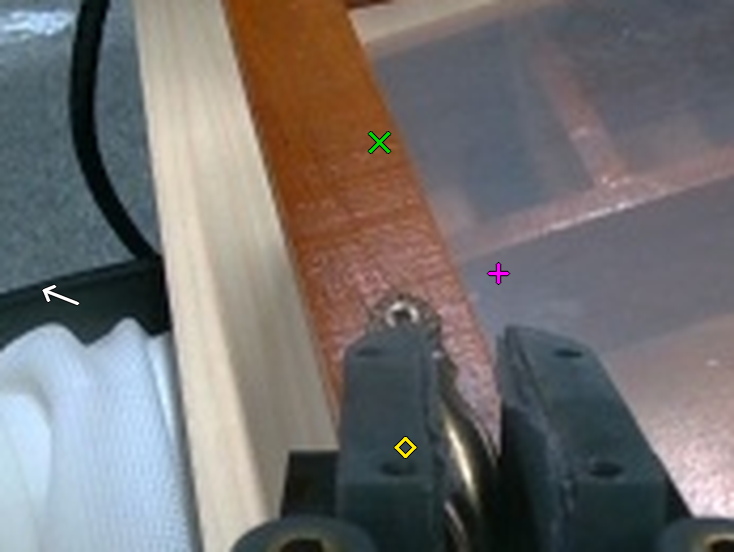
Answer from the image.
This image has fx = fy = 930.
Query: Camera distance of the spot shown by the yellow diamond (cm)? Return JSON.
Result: {"estimate_cm": 8.5}
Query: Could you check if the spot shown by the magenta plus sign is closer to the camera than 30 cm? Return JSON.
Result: {"estimate": true}
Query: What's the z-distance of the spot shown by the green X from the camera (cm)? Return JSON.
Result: {"estimate_cm": 18.3}
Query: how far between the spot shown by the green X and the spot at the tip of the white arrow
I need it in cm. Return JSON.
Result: {"estimate_cm": 31.6}
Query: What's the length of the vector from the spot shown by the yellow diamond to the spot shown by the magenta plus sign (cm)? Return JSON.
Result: {"estimate_cm": 10.0}
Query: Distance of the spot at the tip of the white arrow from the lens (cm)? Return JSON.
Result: {"estimate_cm": 45.4}
